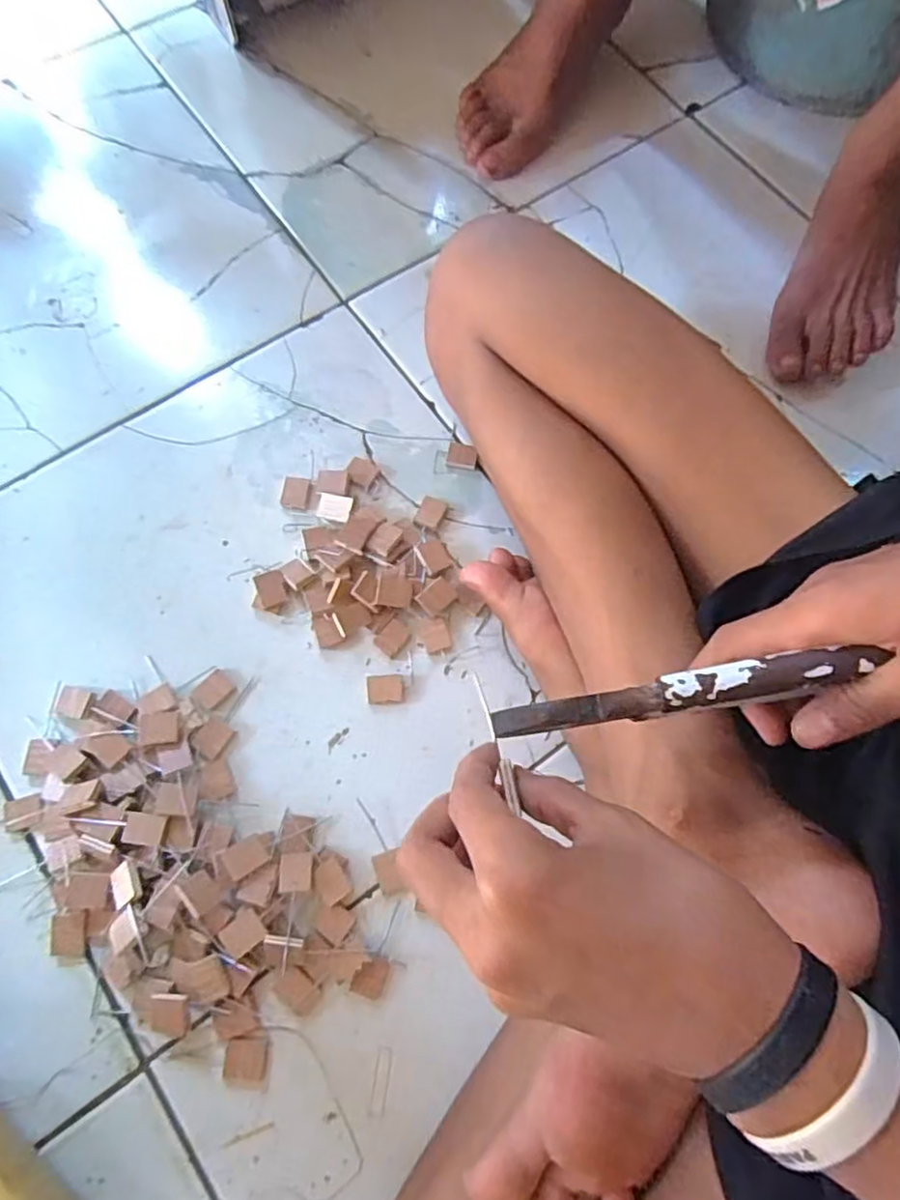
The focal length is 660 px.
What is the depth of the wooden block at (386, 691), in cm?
45.8
